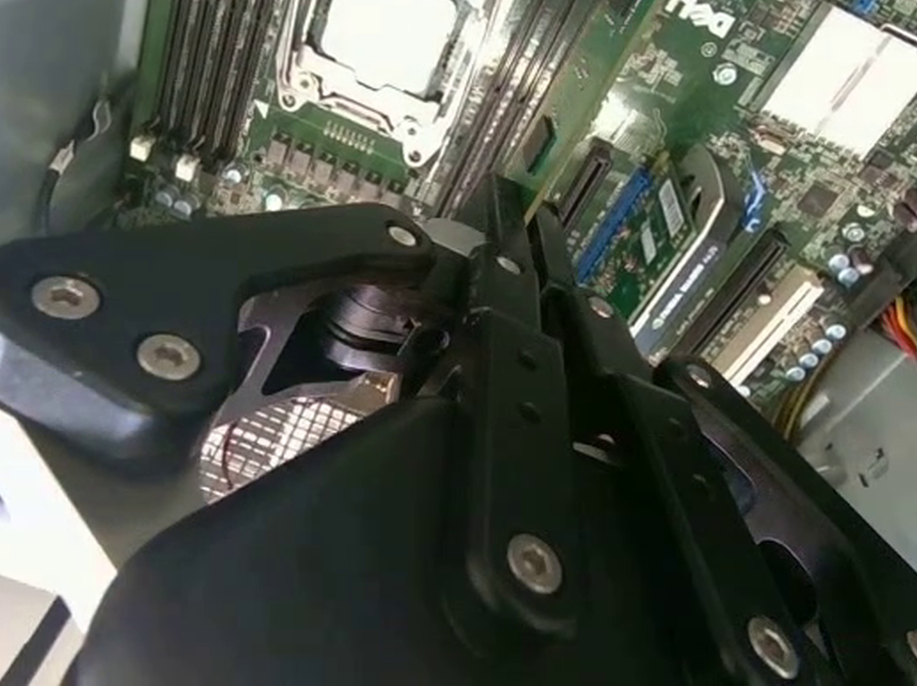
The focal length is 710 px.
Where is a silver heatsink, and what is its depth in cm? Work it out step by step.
Pixel: (838, 75)
Opposite edges: (822, 136), (876, 29)
Span in the image = √((876 − 822)² + (136 − 29)²) = 120 px
Real span ≈ 3.9 cm
Depth = focal length × real span / span in the image = 710 × 3.9 / 120 = 23.1 cm
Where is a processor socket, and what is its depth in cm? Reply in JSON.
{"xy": [385, 13], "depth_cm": 25.6}
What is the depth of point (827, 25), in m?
0.235
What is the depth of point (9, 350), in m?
0.068
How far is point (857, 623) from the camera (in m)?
0.086
